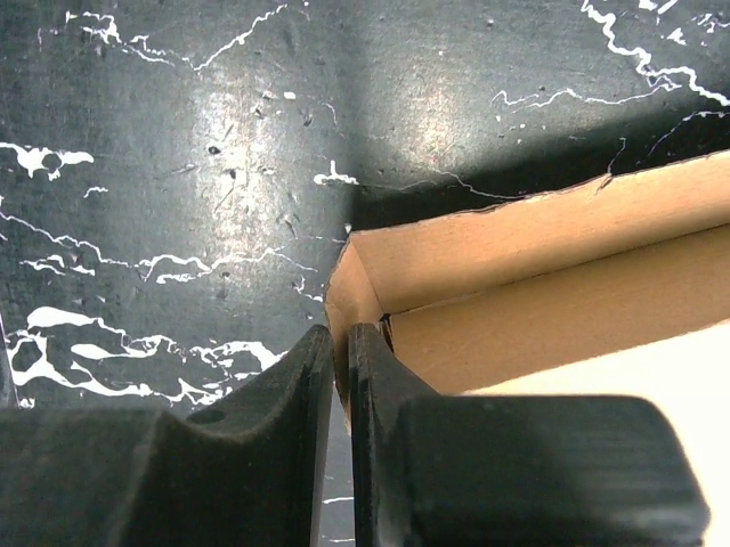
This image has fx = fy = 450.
Q: What distance is there between the surface at (51, 266) and the surface at (184, 21)?
A: 10.5 cm
Q: When you look at this picture and think about how far things are from the camera, which would you say is nearer, the surface at (51, 266) or the surface at (184, 21)?
A: The surface at (184, 21)
Q: camera to the surface at (200, 146) distance pls
A: 15.8 cm
Q: Find the distance between the surface at (204, 146) and the camera.
A: 15.8 cm
Q: Camera-to-surface at (135, 325) range?
A: 18.3 cm
Q: What's the z-distance of the surface at (237, 196) from the camera?
A: 16.4 cm
Q: what is distance of the surface at (23, 176) to the camera
A: 16.0 cm
